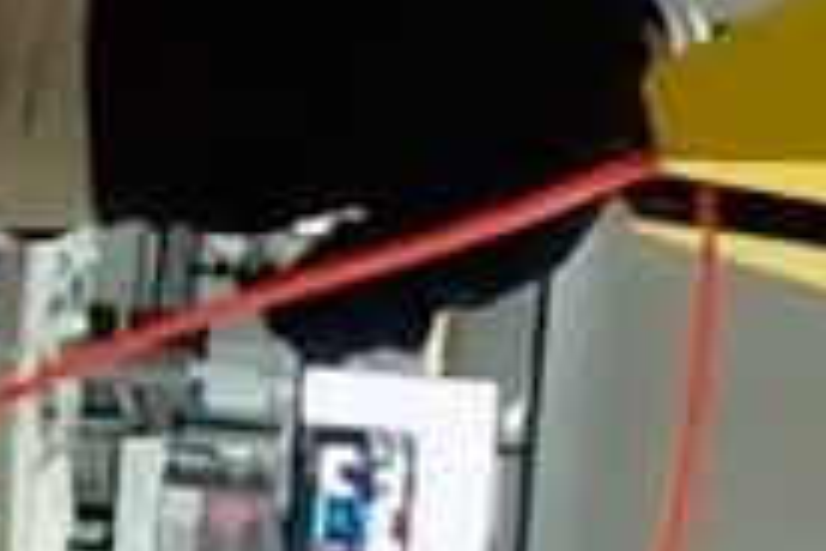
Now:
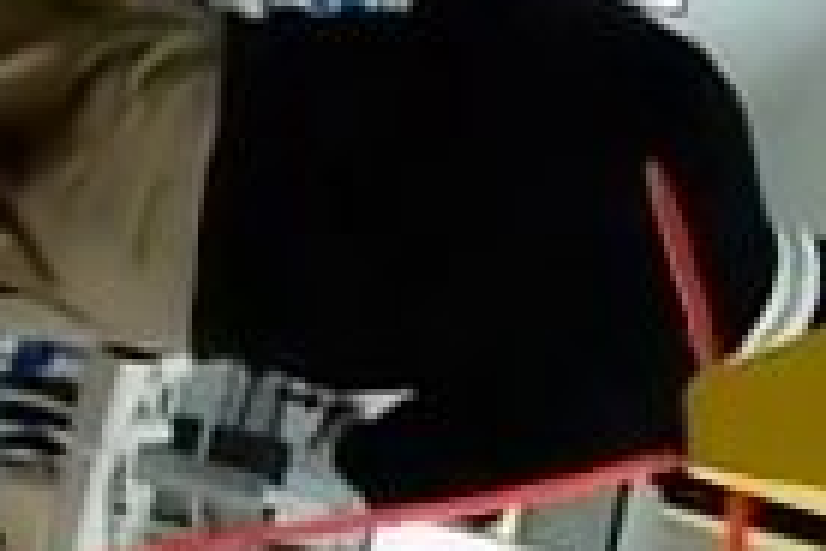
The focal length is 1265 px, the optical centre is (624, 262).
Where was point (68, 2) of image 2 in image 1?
out of view
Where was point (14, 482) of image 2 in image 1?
out of view
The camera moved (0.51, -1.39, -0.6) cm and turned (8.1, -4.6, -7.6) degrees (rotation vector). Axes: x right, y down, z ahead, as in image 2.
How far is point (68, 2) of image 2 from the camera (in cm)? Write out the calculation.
Match in image 1: out of view, so can't triangulate
Depth ≈ 121.1 cm
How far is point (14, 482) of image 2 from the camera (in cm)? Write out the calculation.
Match in image 1: out of view, so can't triangulate
Depth ≈ 284.0 cm
